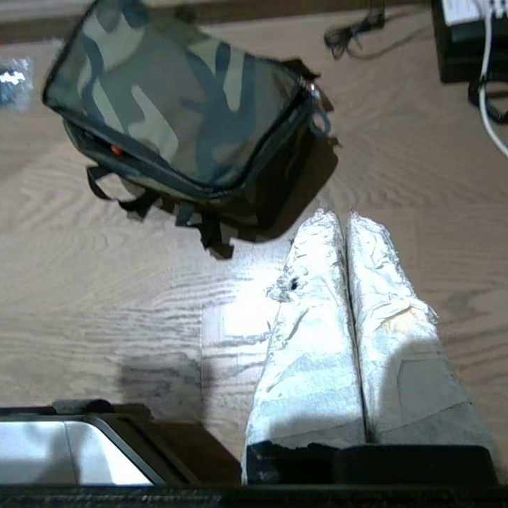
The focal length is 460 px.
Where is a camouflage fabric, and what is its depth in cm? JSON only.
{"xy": [149, 80], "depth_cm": 57.5}
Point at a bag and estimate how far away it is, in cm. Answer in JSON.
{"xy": [186, 111], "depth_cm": 56.7}
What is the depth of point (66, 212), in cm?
73.8
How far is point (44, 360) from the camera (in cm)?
68.1
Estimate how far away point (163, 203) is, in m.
0.726
